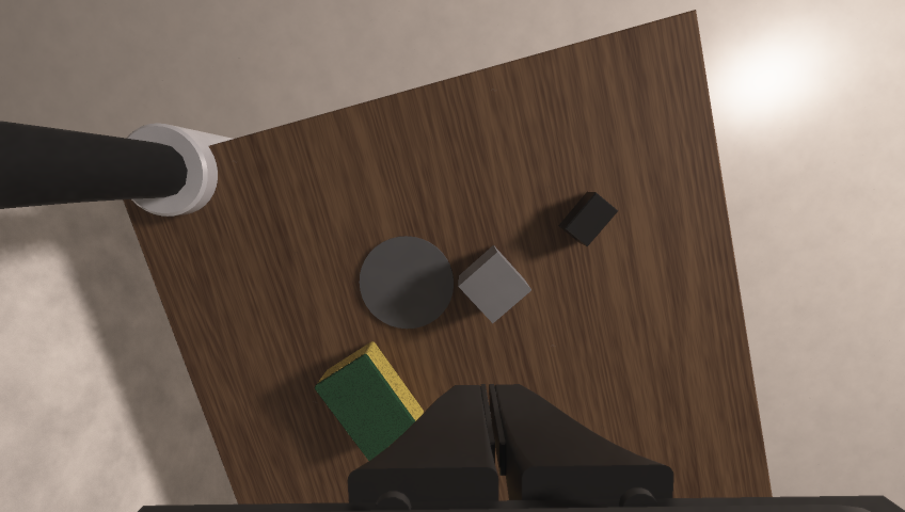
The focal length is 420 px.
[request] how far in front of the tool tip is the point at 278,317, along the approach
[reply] around 0.333 metres
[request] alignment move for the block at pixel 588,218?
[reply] right by 0.118 metres, then up by 0.032 metres
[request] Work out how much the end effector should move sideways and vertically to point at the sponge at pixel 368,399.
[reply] left by 0.095 metres, then down by 0.150 metres
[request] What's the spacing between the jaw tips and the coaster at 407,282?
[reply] around 0.333 metres
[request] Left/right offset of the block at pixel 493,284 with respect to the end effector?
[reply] right by 0.028 metres
